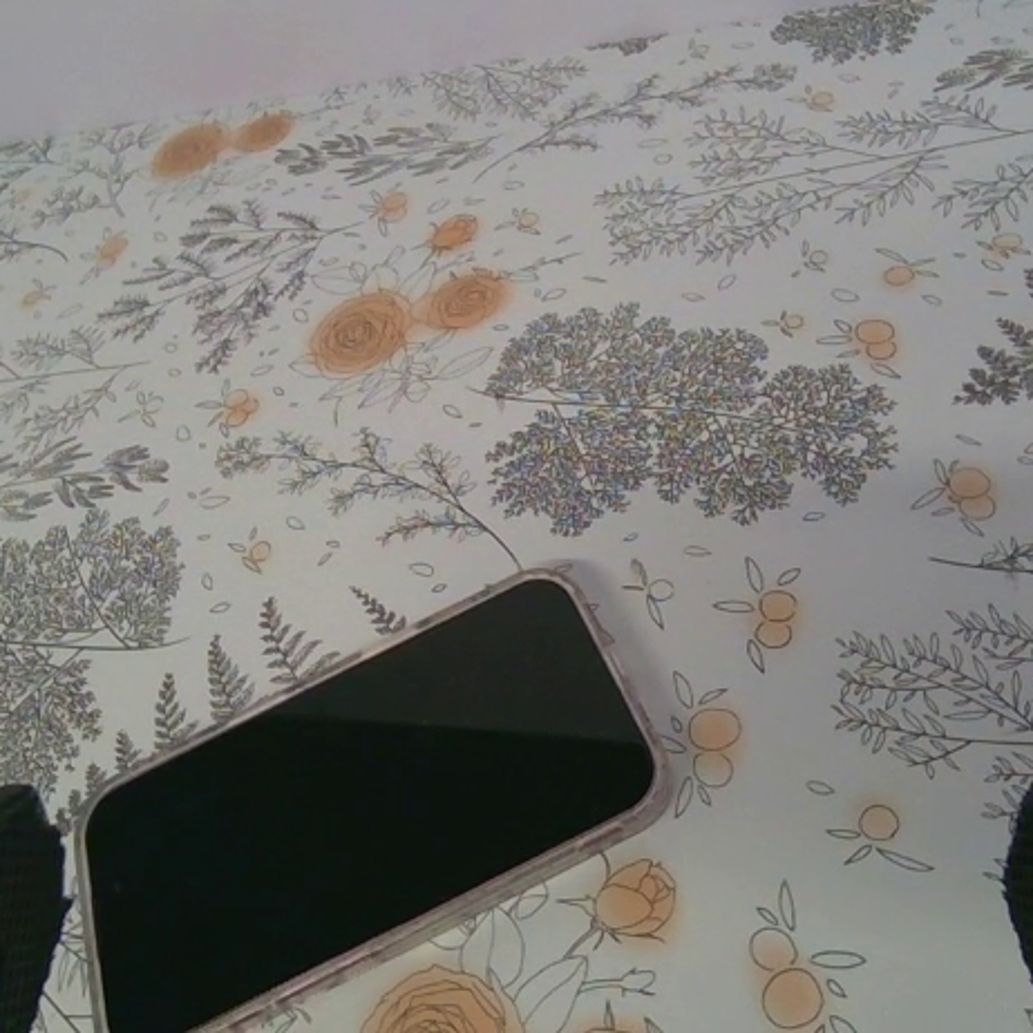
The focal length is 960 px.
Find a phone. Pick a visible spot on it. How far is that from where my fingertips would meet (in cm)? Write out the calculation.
Where the fingertips would meet: at (542, 846), depth ≈ 9.5 cm
Phone: at (417, 785), depth ≈ 24.0 cm
Ahead = object depth - fingertip depth = 24.0 - 9.5 = 14.5 cm
Right of the fingertips ≈ -2.8 cm
Down from the fingertips ≈ 3.6 cm
Total distance = √(ahead² + right² + down²) = √(14.5² + (-2.8)² + 3.6²) = 15.2 cm
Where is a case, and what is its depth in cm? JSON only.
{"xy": [390, 944], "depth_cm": 22.2}
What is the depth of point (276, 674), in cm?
28.2
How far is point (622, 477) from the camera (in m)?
0.29
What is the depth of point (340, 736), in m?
0.25
